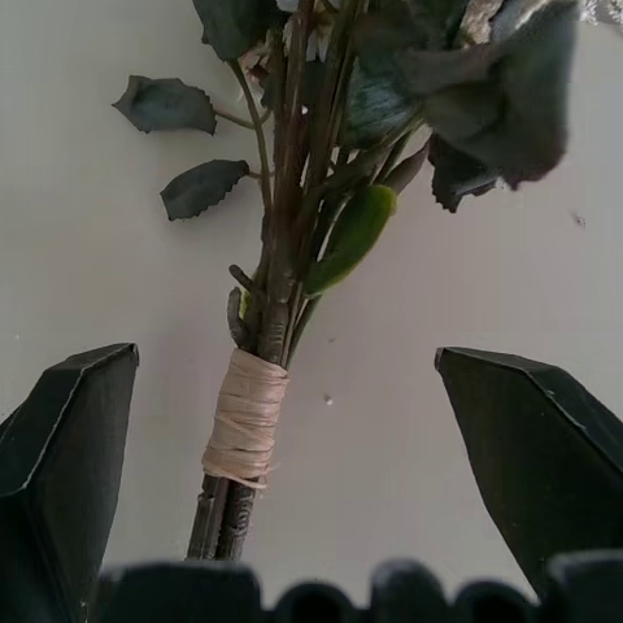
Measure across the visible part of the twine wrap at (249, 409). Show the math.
True size ~ 2.7 cm
Edge pixels: (232, 479), (262, 359)
Size in pixels = sqrt((262 - 232)**2 + (479 - 359)**2) = 124 px
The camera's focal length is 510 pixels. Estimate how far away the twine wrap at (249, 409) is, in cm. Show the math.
Depth = focal length * true size / size in pixels = 510 * 2.7 / 124 = 11.1 cm
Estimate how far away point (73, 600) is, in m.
0.066
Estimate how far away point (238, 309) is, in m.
0.126
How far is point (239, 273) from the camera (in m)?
0.134
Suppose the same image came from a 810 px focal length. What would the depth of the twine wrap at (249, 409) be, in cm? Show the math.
Depth = focal length * true size / size in pixels = 810 * 2.7 / 124 = 17.6 cm
